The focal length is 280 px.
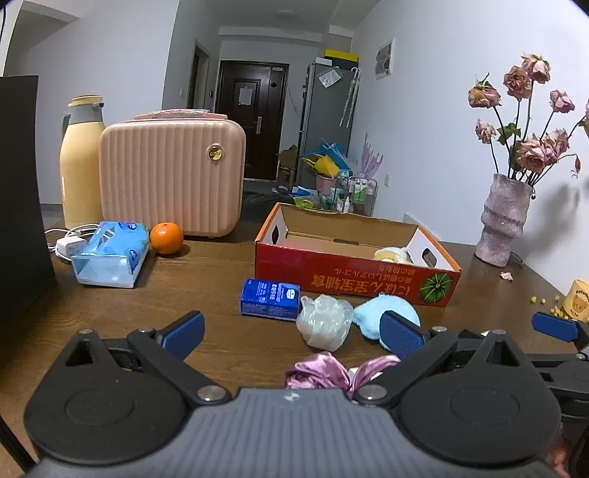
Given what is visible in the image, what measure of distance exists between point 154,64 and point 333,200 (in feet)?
7.160

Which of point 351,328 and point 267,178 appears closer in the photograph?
point 351,328

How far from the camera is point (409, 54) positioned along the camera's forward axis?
1.420 m

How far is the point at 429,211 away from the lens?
131.5 centimetres

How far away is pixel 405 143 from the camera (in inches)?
62.49

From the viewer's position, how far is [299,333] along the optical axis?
0.321 m

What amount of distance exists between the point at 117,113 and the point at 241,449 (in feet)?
9.834

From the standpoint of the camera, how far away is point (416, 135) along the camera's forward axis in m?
1.445

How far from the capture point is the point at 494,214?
56.4 cm

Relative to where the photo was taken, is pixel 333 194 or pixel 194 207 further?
pixel 333 194

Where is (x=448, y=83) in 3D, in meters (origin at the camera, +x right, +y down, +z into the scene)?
(0.791, -0.832, 1.062)

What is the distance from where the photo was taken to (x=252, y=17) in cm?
293.2

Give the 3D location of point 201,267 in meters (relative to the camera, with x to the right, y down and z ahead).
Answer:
(-0.150, 0.036, 0.433)

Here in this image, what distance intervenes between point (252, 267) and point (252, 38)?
4647 mm

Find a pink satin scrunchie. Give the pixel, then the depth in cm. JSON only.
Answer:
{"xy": [320, 373], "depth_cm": 21.6}

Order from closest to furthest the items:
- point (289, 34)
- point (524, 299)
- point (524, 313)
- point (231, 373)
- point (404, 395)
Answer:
point (404, 395), point (231, 373), point (524, 313), point (524, 299), point (289, 34)

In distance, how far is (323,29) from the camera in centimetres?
318.3

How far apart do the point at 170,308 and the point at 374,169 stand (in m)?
2.083
